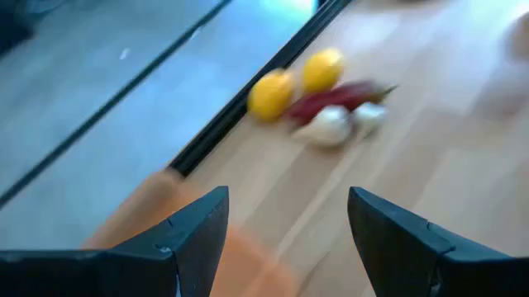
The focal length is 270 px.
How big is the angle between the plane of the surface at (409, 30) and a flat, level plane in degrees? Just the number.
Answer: 0
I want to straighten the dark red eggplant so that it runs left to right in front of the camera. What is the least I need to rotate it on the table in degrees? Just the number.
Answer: 15
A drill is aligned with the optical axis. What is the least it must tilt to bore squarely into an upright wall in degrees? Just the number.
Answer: 61
